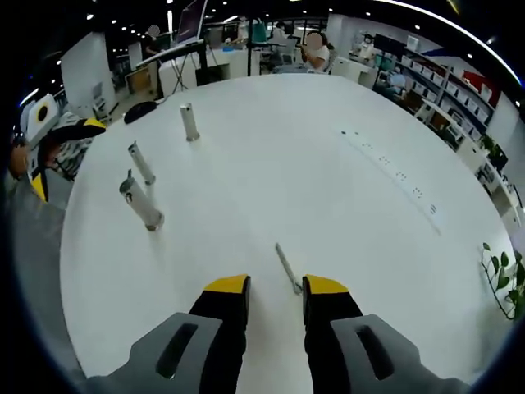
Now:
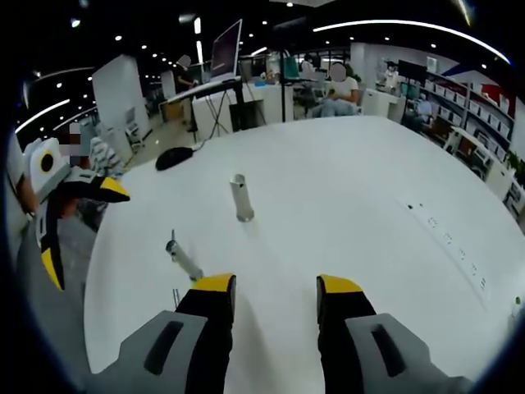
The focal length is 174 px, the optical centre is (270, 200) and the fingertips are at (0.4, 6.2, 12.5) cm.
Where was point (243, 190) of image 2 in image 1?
[189, 113]
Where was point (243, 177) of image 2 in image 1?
[193, 105]
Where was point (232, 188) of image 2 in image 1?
[181, 113]
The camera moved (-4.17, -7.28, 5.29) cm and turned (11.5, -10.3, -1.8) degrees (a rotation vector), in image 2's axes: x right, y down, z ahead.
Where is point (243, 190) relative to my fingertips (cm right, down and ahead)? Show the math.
Same point in image 1: (189, 113)
Lens distortion: too large to triangulate
Depth by eye: about 21.0 cm
Right of the camera = (x - centre x) * depth / focal length = (243 - 270) * 21.0 / 174 = -3.3 cm
Down from the camera = (y - centre y) * depth / focal length = (190 - 200) * 21.0 / 174 = -1.2 cm
Offset = (right, down, depth) - fingertips = (-3.3, -1.2, 21.0) - (0.4, 6.2, 12.5) = (-3.7, -7.4, 8.5) cm
Would closing now pinch that exact spot? no
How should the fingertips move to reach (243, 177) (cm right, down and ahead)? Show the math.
Same point in image 1: (193, 105)
Lens distortion: too large to triangulate
Depth by eye: about 20.7 cm
Right of the camera = (x - centre x) * depth / focal length = (243 - 270) * 20.7 / 174 = -3.2 cm
Down from the camera = (y - centre y) * depth / focal length = (177 - 200) * 20.7 / 174 = -2.7 cm
Offset = (right, down, depth) - fingertips = (-3.2, -2.7, 20.7) - (0.4, 6.2, 12.5) = (-3.6, -8.9, 8.2) cm
Would closing now pinch that exact spot? no
